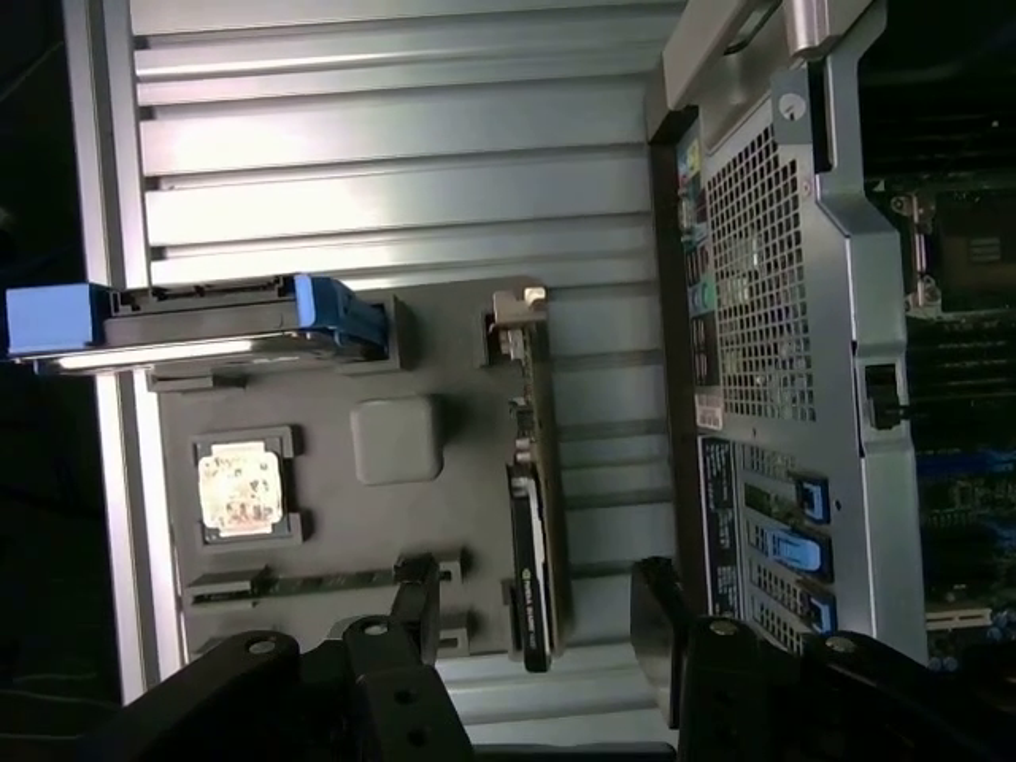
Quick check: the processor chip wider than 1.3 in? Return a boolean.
true
